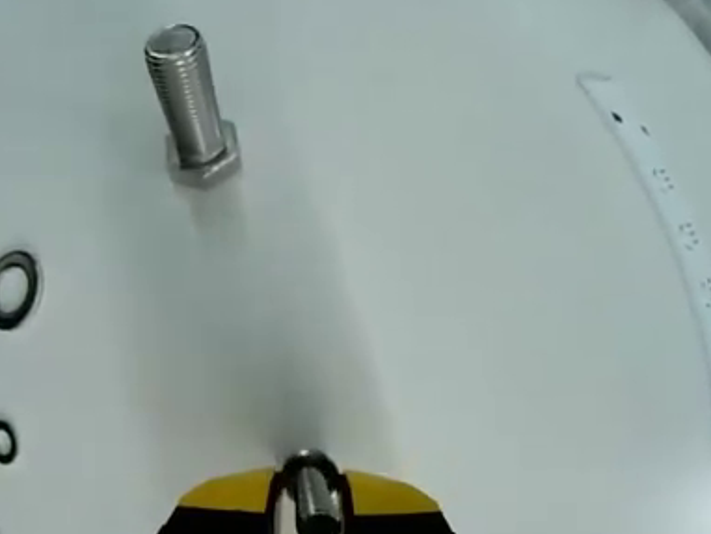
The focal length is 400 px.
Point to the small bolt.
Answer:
(317, 499)

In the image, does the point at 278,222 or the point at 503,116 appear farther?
the point at 503,116

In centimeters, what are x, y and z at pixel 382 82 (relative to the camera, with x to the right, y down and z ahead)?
(1.6, -9.3, 18.5)

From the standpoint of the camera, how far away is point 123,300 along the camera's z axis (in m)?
0.130

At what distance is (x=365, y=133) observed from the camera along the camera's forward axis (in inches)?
6.76

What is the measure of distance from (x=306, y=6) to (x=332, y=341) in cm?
19.5

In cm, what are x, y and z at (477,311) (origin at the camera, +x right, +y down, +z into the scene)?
(4.9, 1.7, 15.3)

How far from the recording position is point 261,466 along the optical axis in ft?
0.395

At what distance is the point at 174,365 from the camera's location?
0.413ft

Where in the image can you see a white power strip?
(689, 246)

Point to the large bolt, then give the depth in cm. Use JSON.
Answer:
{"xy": [190, 101], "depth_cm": 11.0}

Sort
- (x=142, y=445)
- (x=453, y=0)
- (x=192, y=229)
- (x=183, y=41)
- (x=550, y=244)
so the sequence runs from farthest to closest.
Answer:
(x=453, y=0) → (x=550, y=244) → (x=192, y=229) → (x=142, y=445) → (x=183, y=41)

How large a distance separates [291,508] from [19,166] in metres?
0.199

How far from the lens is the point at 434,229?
16.1 cm

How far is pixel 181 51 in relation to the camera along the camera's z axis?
0.305ft

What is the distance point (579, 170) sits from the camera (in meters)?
0.193

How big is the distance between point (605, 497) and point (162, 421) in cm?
20.0

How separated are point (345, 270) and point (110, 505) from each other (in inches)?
4.98

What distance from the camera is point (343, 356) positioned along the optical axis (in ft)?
0.453
